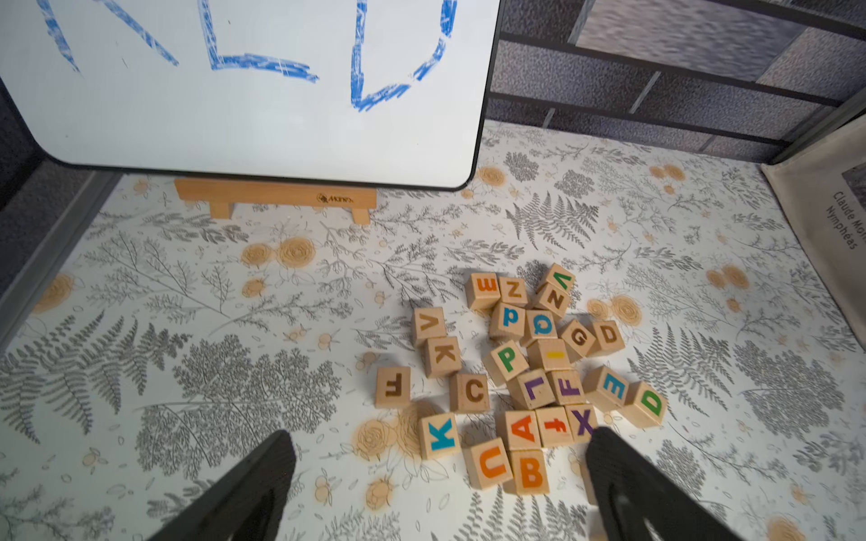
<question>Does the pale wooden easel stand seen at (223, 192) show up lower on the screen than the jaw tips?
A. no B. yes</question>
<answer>A.</answer>
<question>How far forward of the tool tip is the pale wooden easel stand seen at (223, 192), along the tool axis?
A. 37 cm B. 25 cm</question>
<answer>B.</answer>
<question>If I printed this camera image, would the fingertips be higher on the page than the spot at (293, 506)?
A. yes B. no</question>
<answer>A.</answer>
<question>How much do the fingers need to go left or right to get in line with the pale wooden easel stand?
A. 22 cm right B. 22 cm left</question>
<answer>B.</answer>
